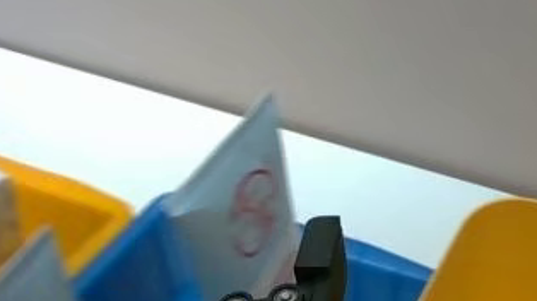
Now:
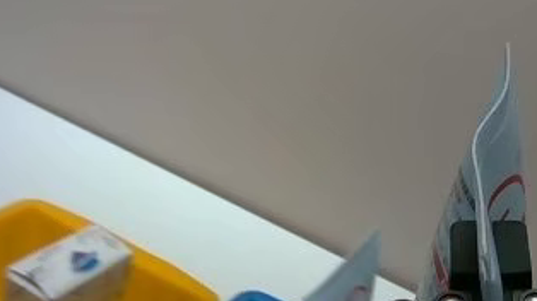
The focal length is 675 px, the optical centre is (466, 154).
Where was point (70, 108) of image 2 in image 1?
out of view
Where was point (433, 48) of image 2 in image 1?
out of view
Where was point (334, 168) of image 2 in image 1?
[256, 33]
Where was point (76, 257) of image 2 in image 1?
out of view
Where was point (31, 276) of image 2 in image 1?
out of view
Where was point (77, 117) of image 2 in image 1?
out of view
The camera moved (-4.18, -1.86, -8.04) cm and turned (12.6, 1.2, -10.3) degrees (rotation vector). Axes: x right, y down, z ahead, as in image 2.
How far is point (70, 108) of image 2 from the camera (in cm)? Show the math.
Same point in image 1: out of view, so can't triangulate
Estimated depth ≈ 66.9 cm
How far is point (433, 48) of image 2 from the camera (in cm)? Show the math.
Same point in image 1: out of view, so can't triangulate
Estimated depth ≈ 49.0 cm
